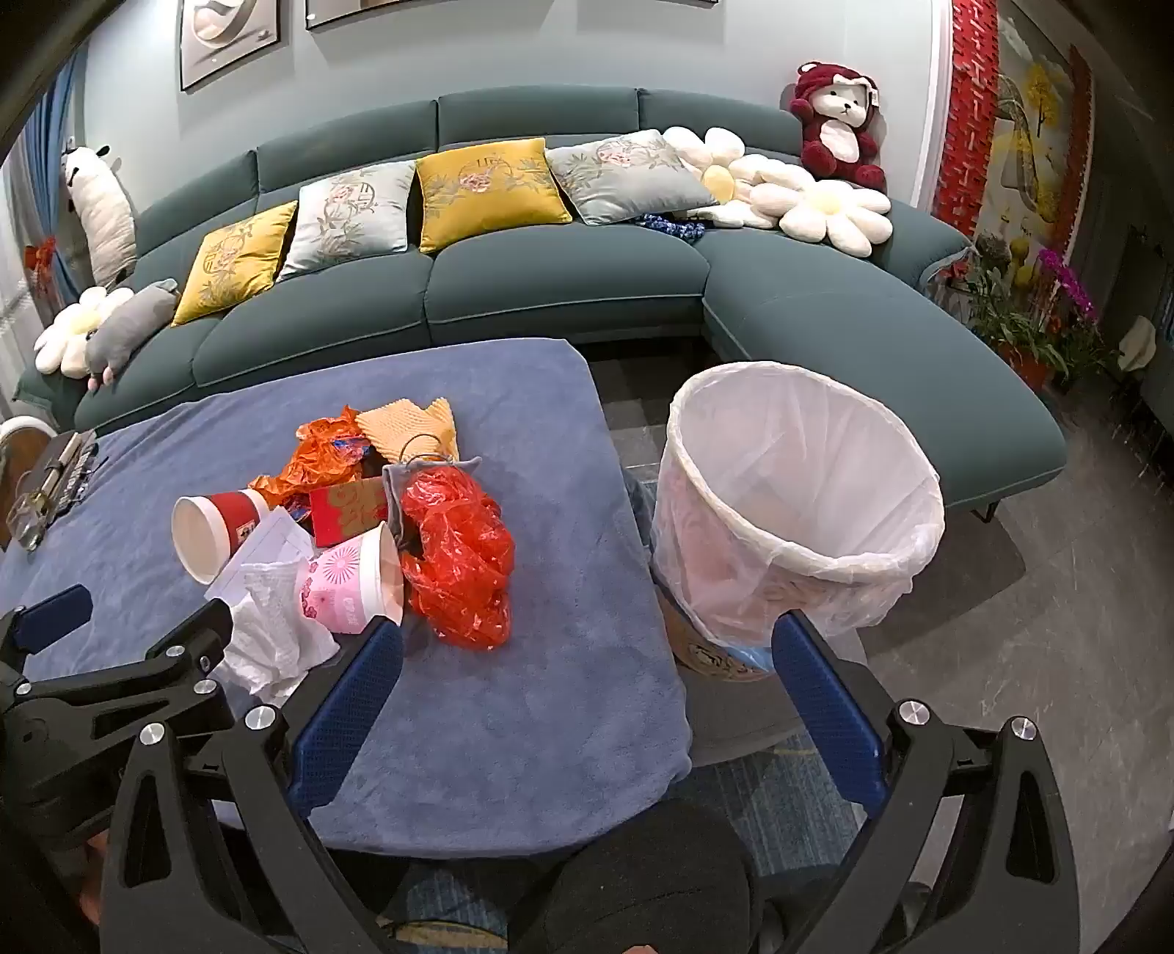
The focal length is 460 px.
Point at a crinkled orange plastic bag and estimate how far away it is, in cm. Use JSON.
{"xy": [458, 581], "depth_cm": 27.9}
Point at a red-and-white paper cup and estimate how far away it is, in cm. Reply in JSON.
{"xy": [210, 528], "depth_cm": 26.2}
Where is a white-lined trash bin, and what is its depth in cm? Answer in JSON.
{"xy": [797, 494], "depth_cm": 47.8}
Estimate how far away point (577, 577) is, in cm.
35.0
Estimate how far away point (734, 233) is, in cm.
114.4
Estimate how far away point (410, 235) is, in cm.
112.8
